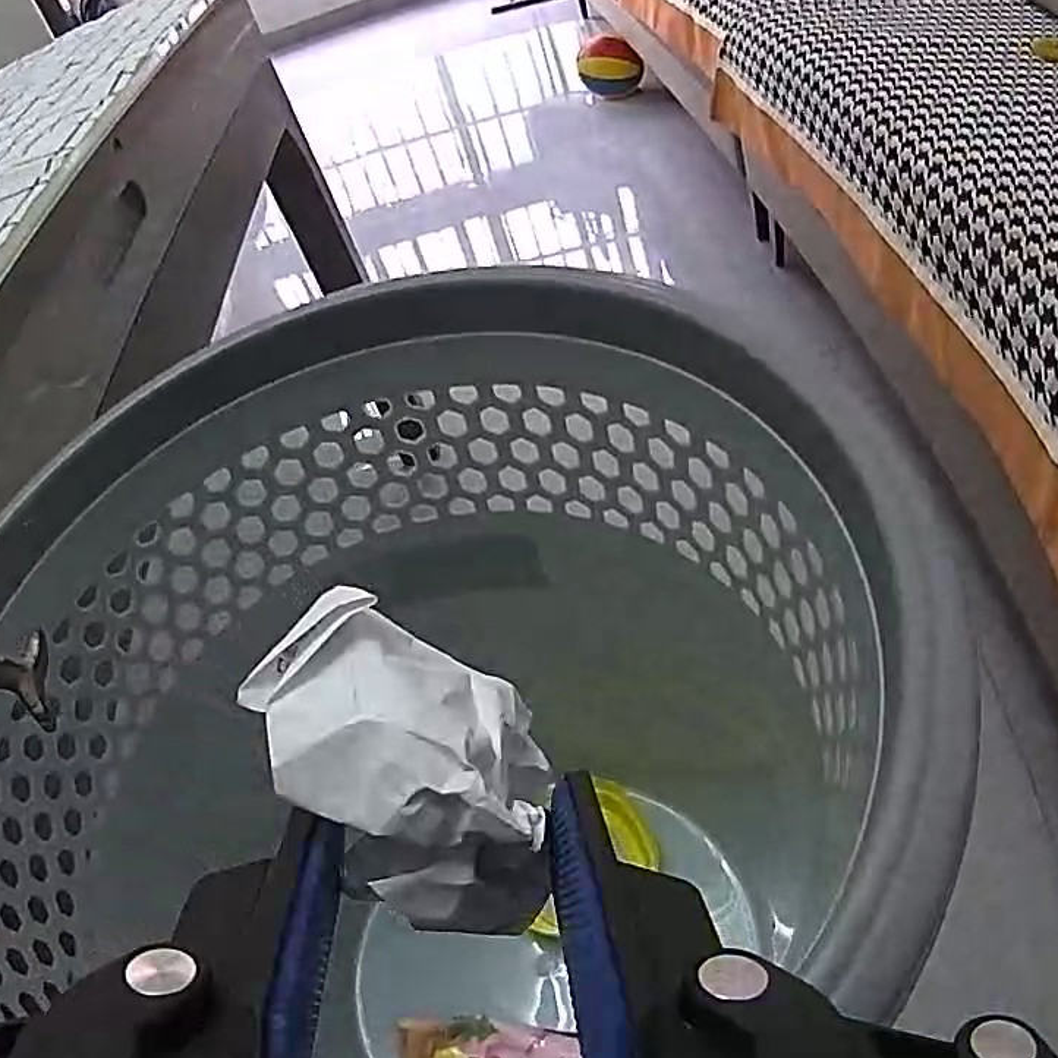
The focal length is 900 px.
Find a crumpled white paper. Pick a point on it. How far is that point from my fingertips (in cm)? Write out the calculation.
Where the fingertips would meet: pixel (449, 847), depth ≈ 12.9 cm
Crumpled white paper: pixel (402, 734), depth ≈ 10.4 cm
Ahead = object depth - fingertip depth = 10.4 - 12.9 = -2.5 cm
Right of the fingertips ≈ -0.6 cm
Down from the fingertips ≈ -2.1 cm
Total distance = √(ahead² + right² + down²) = √((-2.5)² + (-0.6)² + (-2.1)²) = 3.3 cm
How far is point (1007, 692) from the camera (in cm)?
75.7
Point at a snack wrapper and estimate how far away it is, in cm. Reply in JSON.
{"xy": [490, 1057], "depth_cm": 33.9}
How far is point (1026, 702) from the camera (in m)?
0.744
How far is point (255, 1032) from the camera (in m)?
0.073
